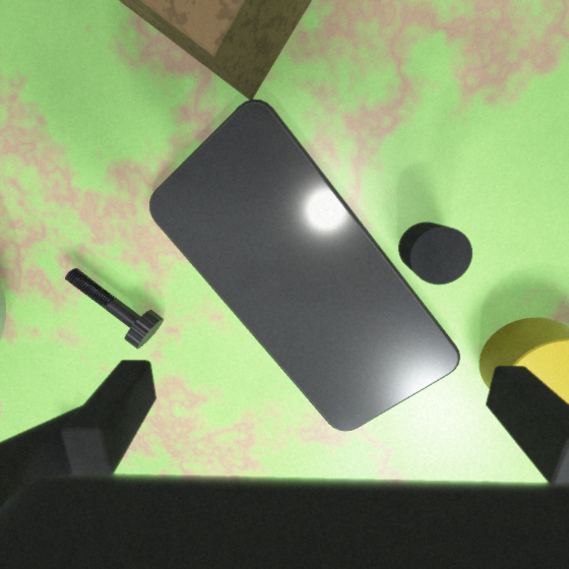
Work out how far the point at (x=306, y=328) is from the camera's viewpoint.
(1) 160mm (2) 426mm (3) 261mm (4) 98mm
1
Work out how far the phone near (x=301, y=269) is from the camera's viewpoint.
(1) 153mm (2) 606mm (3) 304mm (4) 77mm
1
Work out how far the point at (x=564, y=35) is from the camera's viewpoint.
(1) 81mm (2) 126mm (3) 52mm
2
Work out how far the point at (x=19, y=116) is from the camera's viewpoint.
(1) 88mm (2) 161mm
2
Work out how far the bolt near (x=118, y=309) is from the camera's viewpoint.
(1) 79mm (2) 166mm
2
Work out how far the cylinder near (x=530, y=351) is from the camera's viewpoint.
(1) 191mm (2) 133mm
2
